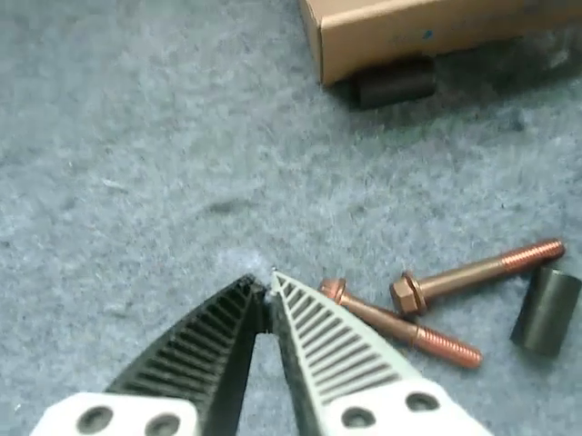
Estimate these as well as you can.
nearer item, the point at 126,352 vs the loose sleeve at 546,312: The loose sleeve at 546,312.
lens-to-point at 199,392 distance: 82 mm.
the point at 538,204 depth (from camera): 183 mm.
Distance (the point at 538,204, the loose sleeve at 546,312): 48 mm.
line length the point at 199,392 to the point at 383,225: 127 mm.
